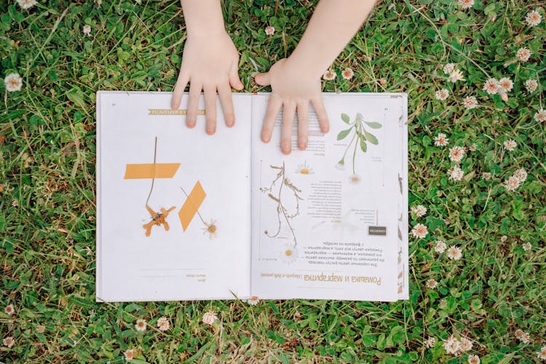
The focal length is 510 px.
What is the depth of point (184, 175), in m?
0.669
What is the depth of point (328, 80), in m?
0.673
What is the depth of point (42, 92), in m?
0.674
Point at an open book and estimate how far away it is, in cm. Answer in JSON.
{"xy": [251, 202], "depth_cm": 67.1}
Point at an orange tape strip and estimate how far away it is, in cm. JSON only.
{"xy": [151, 170], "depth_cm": 66.8}
